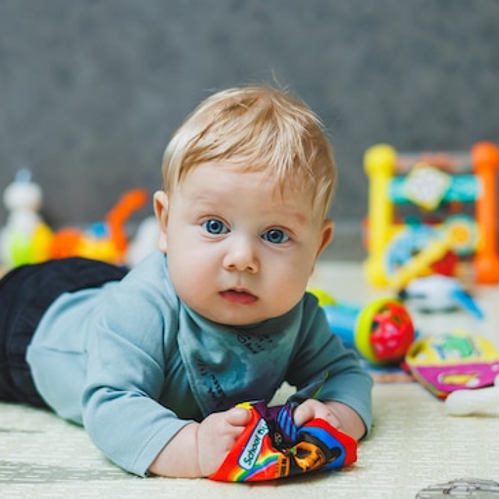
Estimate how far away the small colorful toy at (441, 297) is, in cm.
167.8
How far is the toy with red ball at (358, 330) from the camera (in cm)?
135.7
